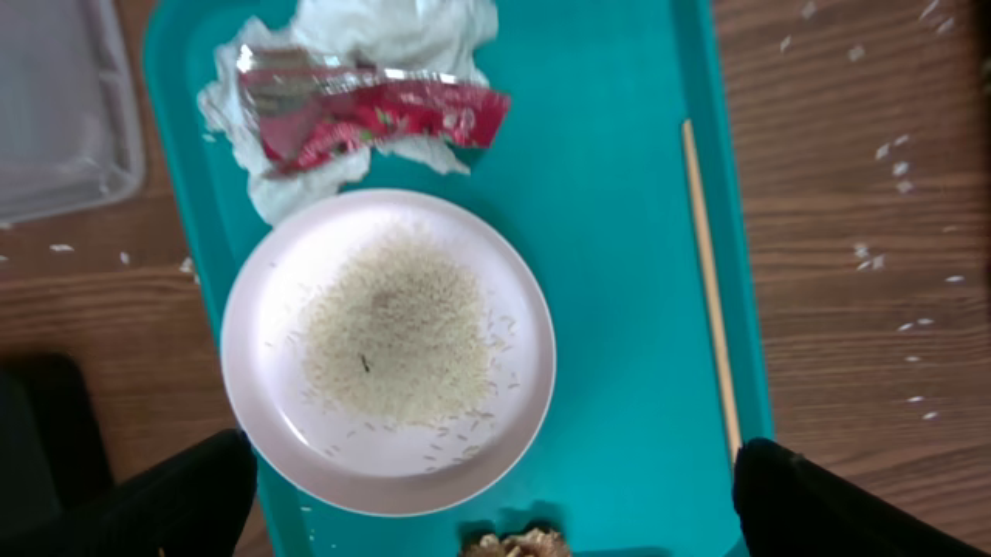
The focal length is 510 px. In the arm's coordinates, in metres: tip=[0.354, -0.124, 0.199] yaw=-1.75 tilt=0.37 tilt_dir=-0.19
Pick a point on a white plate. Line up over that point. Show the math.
White plate: at (360, 464)
Going straight down, the gripper lands at: (495, 309)
Gap right in the image ≈ -0.080 m
Gap up in the image ≈ -0.096 m
Image right, in the arm's axes = (cos(yaw), sin(yaw)) = (cos(-1.75), sin(-1.75)) = (-0.178, -0.984)
Image up, in the arm's axes = (-sin(yaw), cos(yaw)) = (0.984, -0.178)
Move = gap right × image right + gap up × image up = -0.080 × (-0.178, -0.984) + (-0.096) × (0.984, -0.178) = (-0.080, 0.096) m
Goal = tip + move = (0.354, -0.124) + (-0.080, 0.096) = (0.274, -0.028) m
Length of the move = √((-0.080)² + 0.096²) = 0.125 m
Lined up to begin with (within 0.02 m)? 0.125 ≥ 0.02, so no
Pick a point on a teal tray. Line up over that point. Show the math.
Teal tray: at (604, 67)
Going straight down, the gripper lands at: (495, 309)
Gap right in the image ≈ 0.060 m
Gap up in the image ≈ 0.136 m
Image right, in the arm's axes = (cos(yaw), sin(yaw)) = (cos(-1.75), sin(-1.75)) = (-0.178, -0.984)
Image up, in the arm's axes = (-sin(yaw), cos(yaw)) = (0.984, -0.178)
Move = gap right × image right + gap up × image up = 0.060 × (-0.178, -0.984) + 0.136 × (0.984, -0.178) = (0.123, -0.083) m
Goal = tip + move = (0.354, -0.124) + (0.123, -0.083) = (0.477, -0.207) m
Length of the move = √(0.123² + (-0.083)²) = 0.148 m
Lined up to begin with (within 0.02 m)? 0.148 ≥ 0.02, so no
